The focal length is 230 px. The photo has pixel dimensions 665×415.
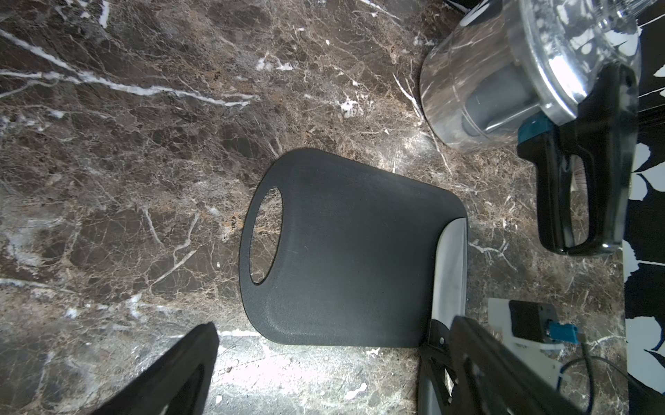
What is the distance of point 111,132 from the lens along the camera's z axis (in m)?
0.219

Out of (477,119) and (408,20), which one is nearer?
(477,119)

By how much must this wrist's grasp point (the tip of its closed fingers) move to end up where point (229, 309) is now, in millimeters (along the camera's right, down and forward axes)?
(-101, 52, 143)

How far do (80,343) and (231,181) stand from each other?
17.9 centimetres

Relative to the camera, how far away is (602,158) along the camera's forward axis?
0.683 feet

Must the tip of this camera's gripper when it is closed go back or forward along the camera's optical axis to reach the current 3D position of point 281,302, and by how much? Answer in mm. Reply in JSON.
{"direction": "forward", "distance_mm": 159}

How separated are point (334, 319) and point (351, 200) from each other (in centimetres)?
13.5

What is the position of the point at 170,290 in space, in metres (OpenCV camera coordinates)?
(-0.152, 0.079, 0.223)

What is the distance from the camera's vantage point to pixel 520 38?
21.7cm

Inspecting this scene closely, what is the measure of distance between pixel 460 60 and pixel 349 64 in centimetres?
13.9

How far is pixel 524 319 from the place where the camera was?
21.0 cm

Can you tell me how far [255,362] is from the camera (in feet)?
0.790

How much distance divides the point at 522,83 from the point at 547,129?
52 mm

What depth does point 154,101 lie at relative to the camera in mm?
233

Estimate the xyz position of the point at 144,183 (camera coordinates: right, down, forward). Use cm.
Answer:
(-17.7, -1.8, 22.4)

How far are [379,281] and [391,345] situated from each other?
0.250 feet

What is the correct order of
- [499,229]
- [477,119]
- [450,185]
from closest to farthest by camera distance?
[477,119]
[450,185]
[499,229]

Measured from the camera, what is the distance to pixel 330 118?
299mm

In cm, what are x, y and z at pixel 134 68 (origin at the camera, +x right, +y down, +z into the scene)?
(-19.2, -12.5, 23.1)

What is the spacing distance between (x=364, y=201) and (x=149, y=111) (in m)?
0.250

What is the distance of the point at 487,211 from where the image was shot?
380 millimetres

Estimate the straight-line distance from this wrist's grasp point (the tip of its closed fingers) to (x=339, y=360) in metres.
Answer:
0.214

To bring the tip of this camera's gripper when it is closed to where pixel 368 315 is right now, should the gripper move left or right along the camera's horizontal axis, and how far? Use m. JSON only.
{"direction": "right", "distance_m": 0.049}

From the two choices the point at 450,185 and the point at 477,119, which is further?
the point at 450,185

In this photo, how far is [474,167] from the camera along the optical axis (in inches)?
15.01

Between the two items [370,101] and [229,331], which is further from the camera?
[370,101]

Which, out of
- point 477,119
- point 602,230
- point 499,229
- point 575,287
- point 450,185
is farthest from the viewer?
point 575,287
